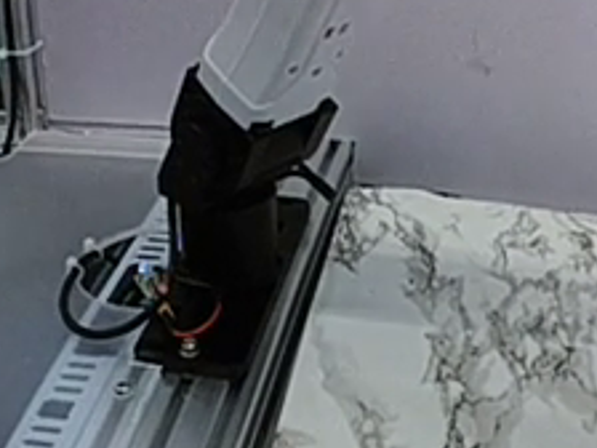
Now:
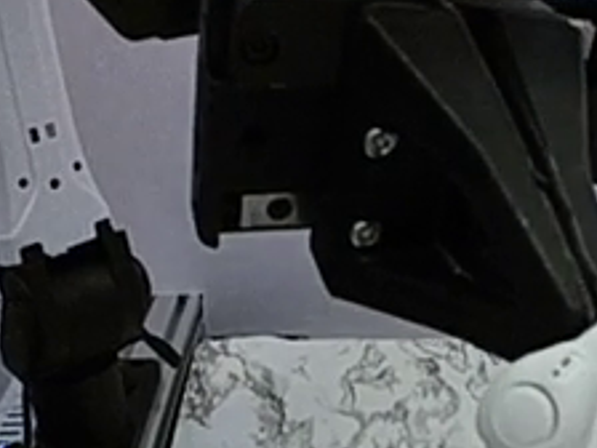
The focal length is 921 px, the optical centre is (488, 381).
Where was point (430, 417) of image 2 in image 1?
[581, 291]
